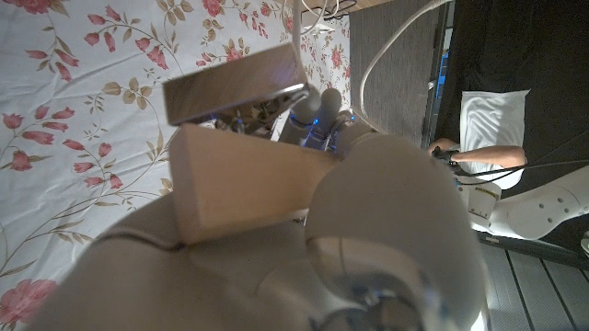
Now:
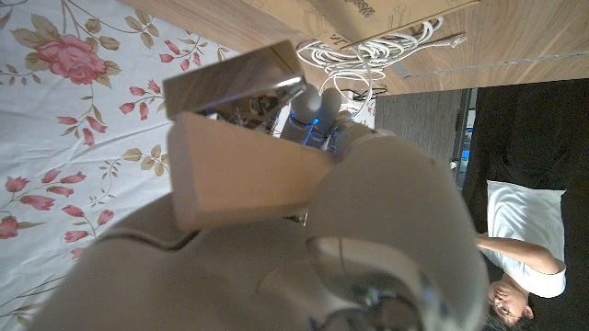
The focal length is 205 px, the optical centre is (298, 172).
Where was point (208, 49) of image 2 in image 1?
out of view
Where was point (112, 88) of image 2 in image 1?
[70, 17]
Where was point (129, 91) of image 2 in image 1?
[88, 19]
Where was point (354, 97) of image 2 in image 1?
[325, 16]
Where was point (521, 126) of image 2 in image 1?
[494, 30]
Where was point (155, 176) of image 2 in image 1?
[140, 109]
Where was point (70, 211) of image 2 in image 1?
[70, 144]
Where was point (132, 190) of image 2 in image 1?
[121, 124]
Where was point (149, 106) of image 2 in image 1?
[114, 35]
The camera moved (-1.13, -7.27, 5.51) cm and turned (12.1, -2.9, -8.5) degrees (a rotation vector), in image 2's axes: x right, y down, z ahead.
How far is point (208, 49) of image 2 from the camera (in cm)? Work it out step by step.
Match in image 1: out of view, so can't triangulate
Estimated depth ≈ 40.9 cm
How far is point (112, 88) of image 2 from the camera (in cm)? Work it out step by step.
Match in image 1: (70, 17)
Lens distortion: small, but non-square pixels can throw off triangulation
Estimated depth ≈ 31.2 cm
